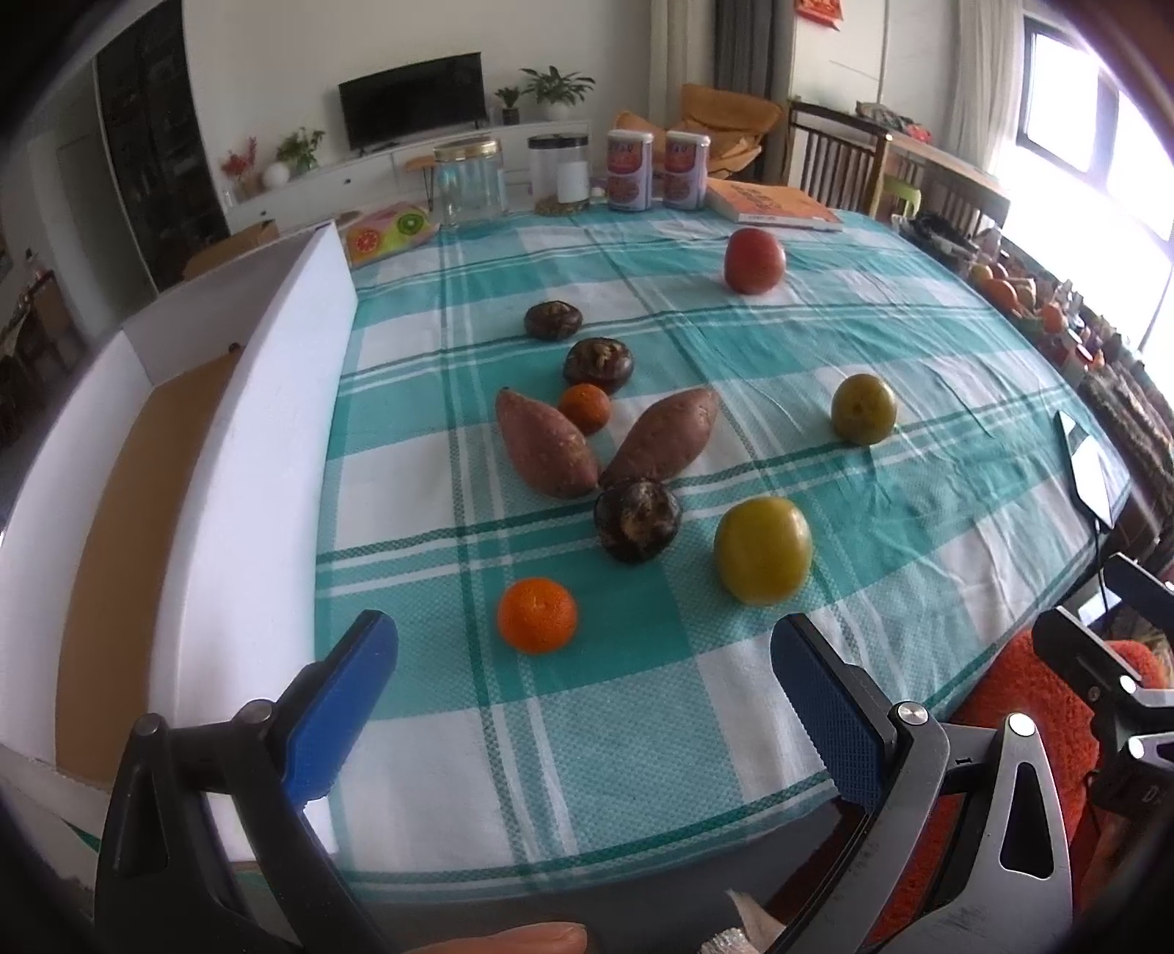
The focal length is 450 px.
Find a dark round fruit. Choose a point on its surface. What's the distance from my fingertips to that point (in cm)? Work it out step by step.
Where the fingertips would meet: pixel (579, 603), depth ≈ 13.1 cm
Dark round fruit: pixel (637, 519), depth ≈ 21.3 cm
Forward = object depth - fingertip depth = 21.3 - 13.1 = 8.2 cm
Right of the fingertips ≈ 2.7 cm
Down from the fingertips ≈ -1.8 cm
Straight-line distance = √(forward² + right² + down²) = √(8.2² + 2.7² + (-1.8)²) = 8.8 cm
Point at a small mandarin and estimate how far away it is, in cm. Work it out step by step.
Location: (538, 615)
Opposite edges: (496, 616), (578, 616)
Apparent span = 578 - 496 = 82 px
Actual span ≈ 3.5 cm
Distance = focal length · actual span / apparent span = 450 · 3.5 / 82 = 19.2 cm
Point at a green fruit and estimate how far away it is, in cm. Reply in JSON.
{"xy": [863, 408], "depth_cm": 25.0}
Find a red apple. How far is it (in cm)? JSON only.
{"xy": [753, 259], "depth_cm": 35.9}
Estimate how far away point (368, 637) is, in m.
0.097
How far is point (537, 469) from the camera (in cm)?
23.3
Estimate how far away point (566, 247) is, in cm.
46.6
